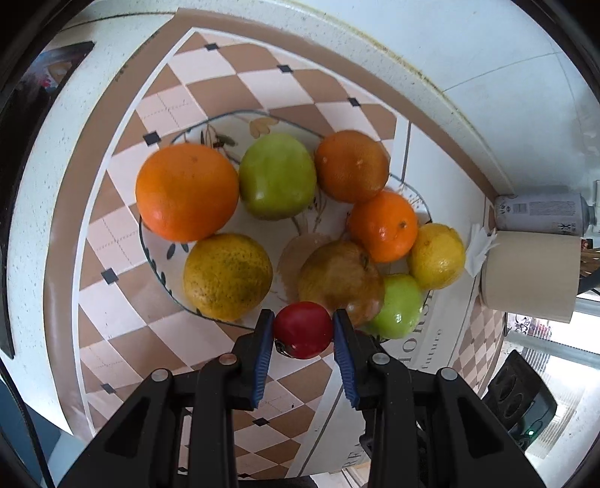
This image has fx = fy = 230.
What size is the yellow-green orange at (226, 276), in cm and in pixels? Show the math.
Physical size ≈ 5.0 cm
Edges: (192, 248), (260, 303)
Size in the image = √((260 - 192)² + (303 - 248)²) = 87 px
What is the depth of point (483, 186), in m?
0.312
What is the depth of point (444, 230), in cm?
17.4
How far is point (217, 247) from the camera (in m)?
0.118
